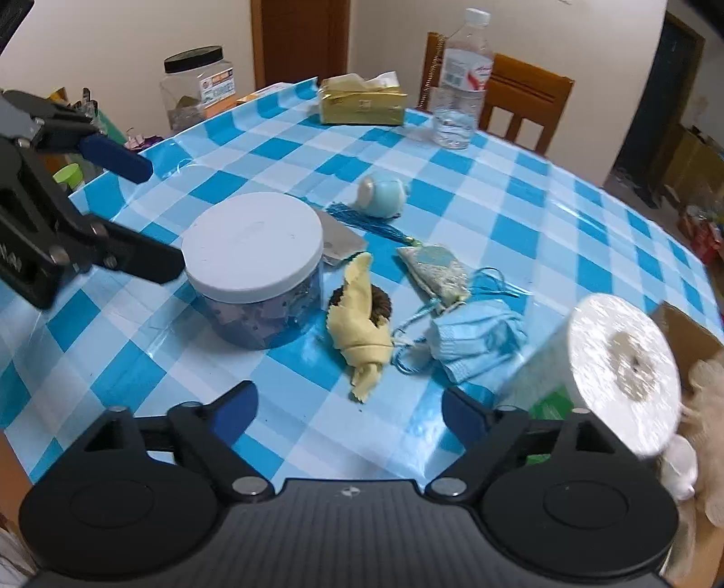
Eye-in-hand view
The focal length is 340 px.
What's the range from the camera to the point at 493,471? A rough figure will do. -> It's roughly 62 millimetres from the lens.
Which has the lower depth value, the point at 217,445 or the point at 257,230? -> The point at 217,445 is in front.
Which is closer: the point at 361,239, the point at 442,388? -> The point at 442,388 is closest.
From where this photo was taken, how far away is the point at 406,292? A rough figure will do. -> I'd estimate 284 millimetres.
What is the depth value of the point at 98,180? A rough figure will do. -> About 282 millimetres from the camera.
